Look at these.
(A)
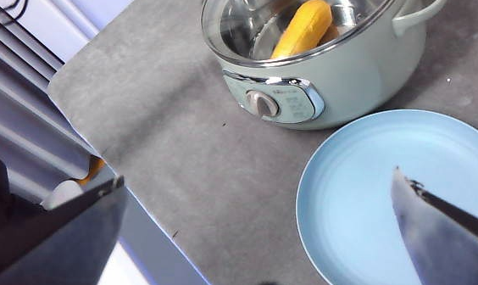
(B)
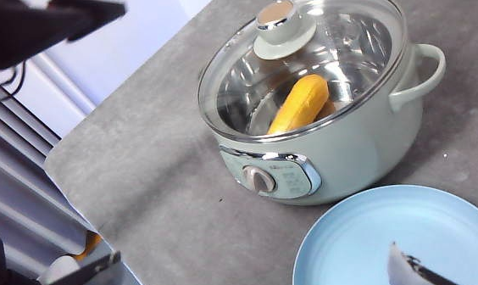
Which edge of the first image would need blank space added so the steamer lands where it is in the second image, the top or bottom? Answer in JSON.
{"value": "top"}
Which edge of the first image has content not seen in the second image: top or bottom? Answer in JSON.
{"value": "bottom"}
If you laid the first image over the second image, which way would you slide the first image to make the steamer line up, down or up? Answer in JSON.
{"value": "down"}
